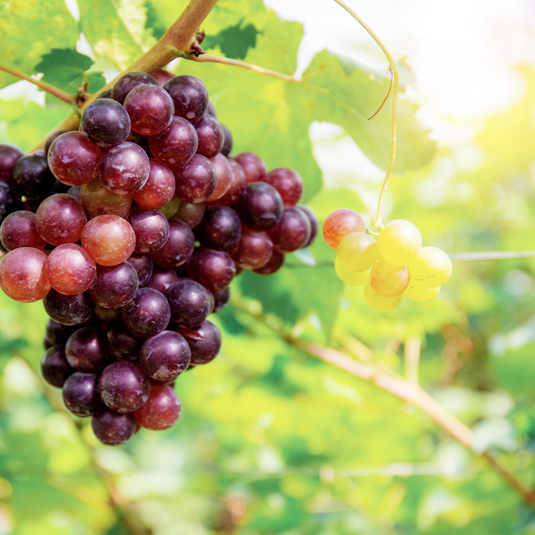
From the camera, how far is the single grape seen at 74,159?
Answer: 26.0 cm
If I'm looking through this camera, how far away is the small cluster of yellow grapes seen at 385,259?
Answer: 27.5 cm
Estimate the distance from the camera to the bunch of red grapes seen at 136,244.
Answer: 27.7 cm
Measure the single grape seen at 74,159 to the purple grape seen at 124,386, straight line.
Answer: 9.4 cm
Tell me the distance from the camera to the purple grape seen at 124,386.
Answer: 27.9 cm
